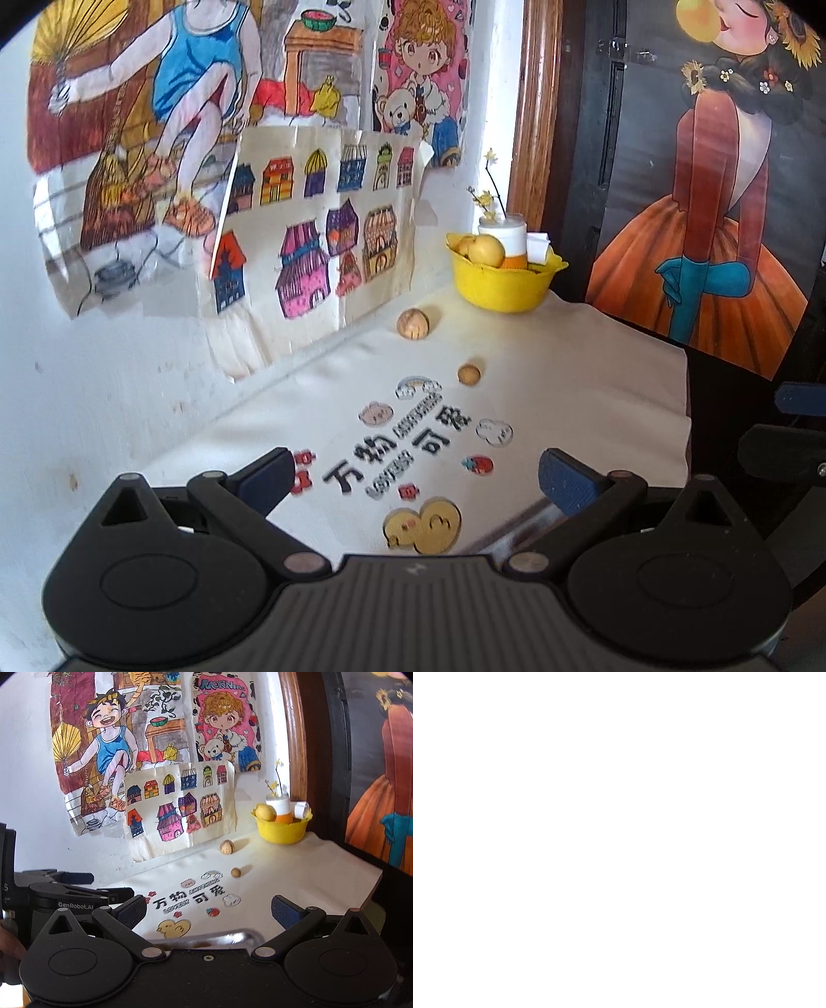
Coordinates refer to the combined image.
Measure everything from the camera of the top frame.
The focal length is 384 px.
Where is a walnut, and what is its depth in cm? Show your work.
Pixel: (413, 323)
Endpoints: (396, 324), (430, 324)
Size in the image = 430 - 396 = 34 px
True size ~ 4.8 cm
Distance = focal length * true size / size in the image = 384 * 4.8 / 34 = 54.2 cm
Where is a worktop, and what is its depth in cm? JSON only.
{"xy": [594, 362], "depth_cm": 54.6}
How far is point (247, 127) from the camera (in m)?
0.27
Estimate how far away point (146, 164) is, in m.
0.23
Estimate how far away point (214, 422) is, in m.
0.38
